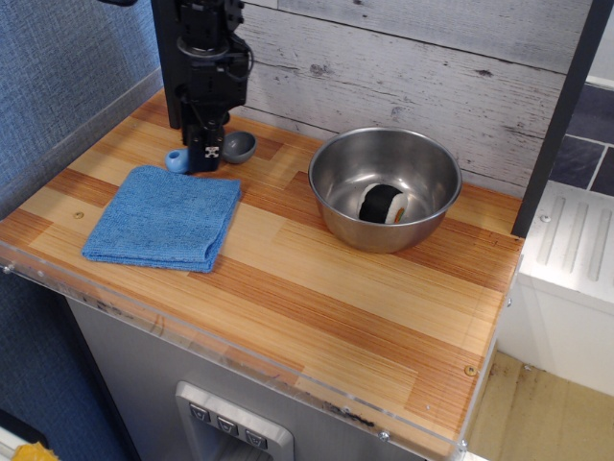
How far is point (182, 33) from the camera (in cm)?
44.4
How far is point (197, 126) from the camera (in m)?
0.478
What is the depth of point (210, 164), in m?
0.512
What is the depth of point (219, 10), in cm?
42.9
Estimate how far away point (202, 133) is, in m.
0.474
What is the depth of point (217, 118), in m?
0.466
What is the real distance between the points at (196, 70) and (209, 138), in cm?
5.3
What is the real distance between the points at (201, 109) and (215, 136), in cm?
2.4
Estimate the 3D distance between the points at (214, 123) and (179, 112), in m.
0.077
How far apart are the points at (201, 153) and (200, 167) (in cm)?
1.6
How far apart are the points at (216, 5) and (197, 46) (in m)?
0.035
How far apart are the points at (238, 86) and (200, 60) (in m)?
0.040
